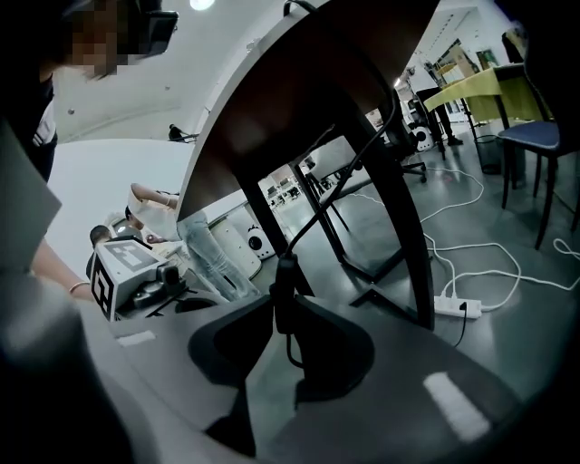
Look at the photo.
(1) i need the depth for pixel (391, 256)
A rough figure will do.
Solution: 65 cm
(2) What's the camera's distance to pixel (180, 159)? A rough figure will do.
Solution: 156 cm
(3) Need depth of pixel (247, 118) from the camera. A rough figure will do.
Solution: 15 cm
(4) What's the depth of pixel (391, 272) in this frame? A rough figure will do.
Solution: 58 cm
